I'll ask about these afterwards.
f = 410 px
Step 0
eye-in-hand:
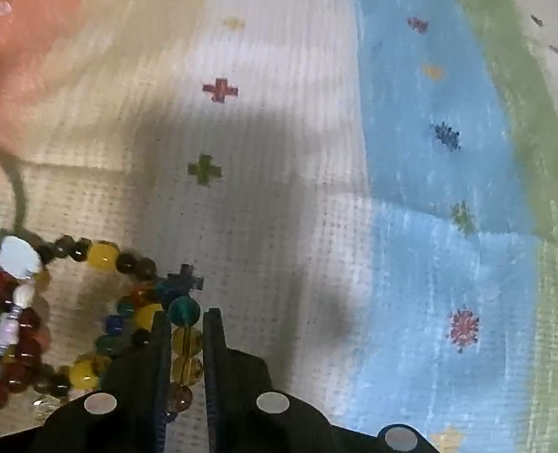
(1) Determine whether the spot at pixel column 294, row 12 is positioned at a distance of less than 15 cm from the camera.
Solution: no
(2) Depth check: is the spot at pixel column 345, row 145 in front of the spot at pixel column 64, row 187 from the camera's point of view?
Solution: no
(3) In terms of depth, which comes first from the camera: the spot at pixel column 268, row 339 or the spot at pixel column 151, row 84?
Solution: spot at pixel column 268, row 339
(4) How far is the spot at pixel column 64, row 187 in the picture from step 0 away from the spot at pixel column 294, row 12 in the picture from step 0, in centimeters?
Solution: 19.5
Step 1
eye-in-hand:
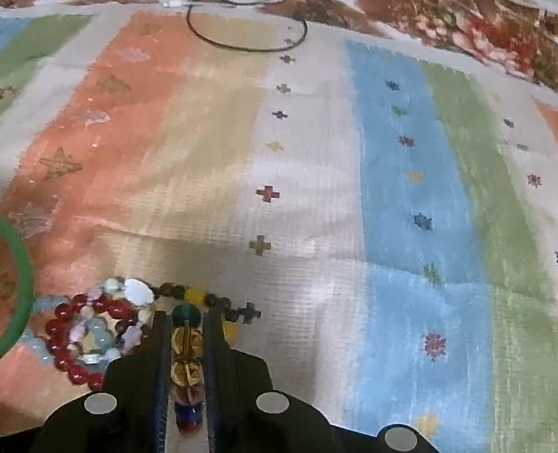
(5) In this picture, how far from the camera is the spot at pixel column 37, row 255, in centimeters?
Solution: 27.1
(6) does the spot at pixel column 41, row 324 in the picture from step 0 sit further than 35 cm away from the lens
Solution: no
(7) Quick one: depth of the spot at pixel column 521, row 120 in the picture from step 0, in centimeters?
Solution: 26.5
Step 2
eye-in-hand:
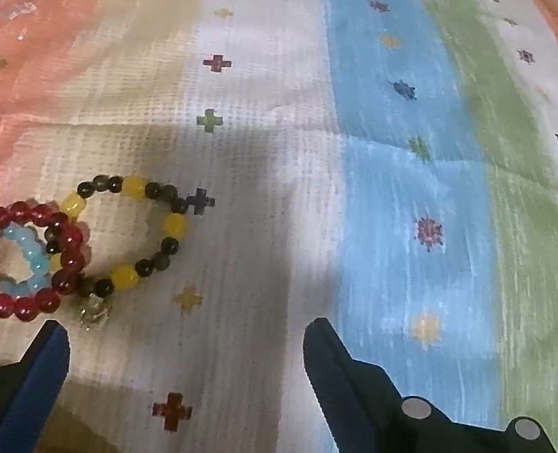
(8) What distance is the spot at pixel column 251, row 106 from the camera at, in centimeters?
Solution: 26.0
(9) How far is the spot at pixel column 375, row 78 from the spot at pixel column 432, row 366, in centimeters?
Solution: 20.2
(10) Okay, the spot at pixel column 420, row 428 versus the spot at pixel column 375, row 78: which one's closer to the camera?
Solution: spot at pixel column 420, row 428
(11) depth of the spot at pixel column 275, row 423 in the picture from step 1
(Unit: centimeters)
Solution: 7.2
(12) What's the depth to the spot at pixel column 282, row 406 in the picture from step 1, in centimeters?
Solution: 7.7
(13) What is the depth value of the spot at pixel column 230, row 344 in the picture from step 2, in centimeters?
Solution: 19.8
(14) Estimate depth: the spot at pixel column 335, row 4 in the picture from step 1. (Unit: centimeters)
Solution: 63.3
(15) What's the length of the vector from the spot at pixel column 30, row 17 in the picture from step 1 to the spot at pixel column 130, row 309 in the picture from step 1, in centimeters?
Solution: 57.2
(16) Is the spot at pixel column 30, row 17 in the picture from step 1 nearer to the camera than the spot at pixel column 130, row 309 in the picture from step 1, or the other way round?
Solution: spot at pixel column 130, row 309 in the picture from step 1
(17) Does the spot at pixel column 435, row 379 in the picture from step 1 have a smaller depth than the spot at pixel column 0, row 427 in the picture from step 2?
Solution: no
